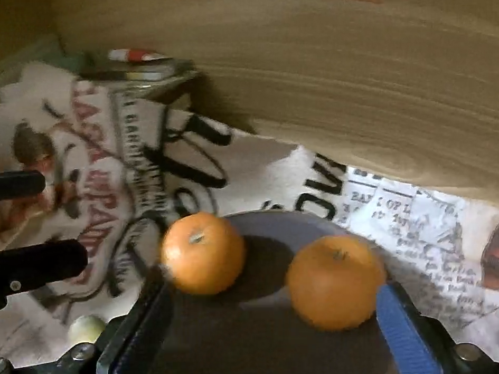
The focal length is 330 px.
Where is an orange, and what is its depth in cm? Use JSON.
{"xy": [333, 279], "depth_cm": 19.8}
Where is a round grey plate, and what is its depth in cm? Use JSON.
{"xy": [239, 363], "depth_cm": 20.6}
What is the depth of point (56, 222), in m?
0.314
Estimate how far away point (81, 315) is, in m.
0.235
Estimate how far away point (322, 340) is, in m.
0.216
